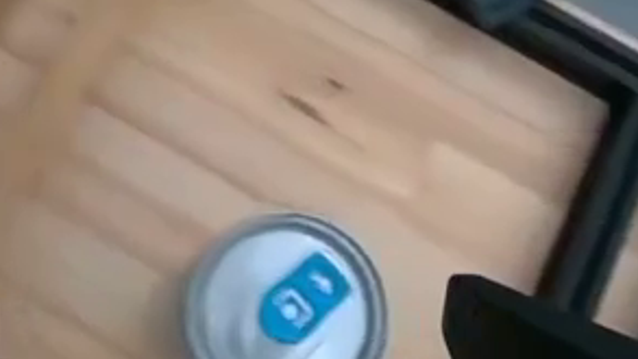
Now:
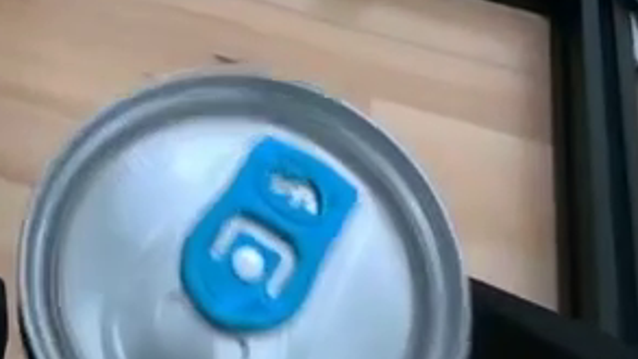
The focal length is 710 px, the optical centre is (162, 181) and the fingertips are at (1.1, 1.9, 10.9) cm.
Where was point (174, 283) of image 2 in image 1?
[254, 312]
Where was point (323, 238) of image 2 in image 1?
[329, 306]
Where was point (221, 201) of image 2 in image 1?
[286, 279]
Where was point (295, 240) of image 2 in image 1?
[314, 305]
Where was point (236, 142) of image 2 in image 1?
[304, 249]
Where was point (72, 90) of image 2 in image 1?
[210, 77]
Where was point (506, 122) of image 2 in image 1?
[536, 183]
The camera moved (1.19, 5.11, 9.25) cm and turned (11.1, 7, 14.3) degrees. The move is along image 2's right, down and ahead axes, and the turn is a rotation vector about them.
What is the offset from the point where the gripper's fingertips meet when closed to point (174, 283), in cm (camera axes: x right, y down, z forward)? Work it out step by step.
In image 1: (254, 312)
Lens distortion: small
With the camera's turn undone = (254, 312) rotated by (-11.1, -7, -14.3) degrees = (218, 440)
Parallax in y = 440 - 283 = 157 px
Pixels from centre = 440 - 181 = 259 px
Depth = (focal length * move down - pixels from centre * move ahead) / parallax = (710 * 5.11 - 259 * 9.25) / 157 = (3628.1 - 2395.75) / 157 = 1232.35 / 157 = 7.8 cm
Right of the camera = (x - centre x) * depth / focal length = (174 - 162) * 7.8 / 710 = 0.1 cm
Down from the camera = (y - centre y) * depth / focal length = (283 - 181) * 7.8 / 710 = 1.1 cm
Offset = (right, down, depth) - fingertips = (0.1, 1.1, 7.8) - (1.1, 1.9, 10.9) = (-1.0, -0.8, -3.1) cm
Between the fingers? maybe
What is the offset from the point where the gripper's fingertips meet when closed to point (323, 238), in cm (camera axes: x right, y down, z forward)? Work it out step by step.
In image 1: (329, 306)
Lens distortion: small
With the camera's turn undone = (329, 306) rotated by (-11.1, -7, -14.3) degrees = (290, 412)
Parallax in y = 412 - 238 = 174 px
Pixels from centre = 412 - 181 = 231 px
Depth = (focal length * move down - pixels from centre * move ahead) / parallax = (710 * 5.11 - 231 * 9.25) / 174 = (3628.1 - 2136.75) / 174 = 1491.35 / 174 = 8.6 cm
Right of the camera = (x - centre x) * depth / focal length = (323 - 162) * 8.6 / 710 = 2.0 cm
Down from the camera = (y - centre y) * depth / focal length = (238 - 181) * 8.6 / 710 = 0.7 cm
Offset = (right, down, depth) - fingertips = (2.0, 0.7, 8.6) - (1.1, 1.9, 10.9) = (0.9, -1.2, -2.3) cm
Between the fingers? no
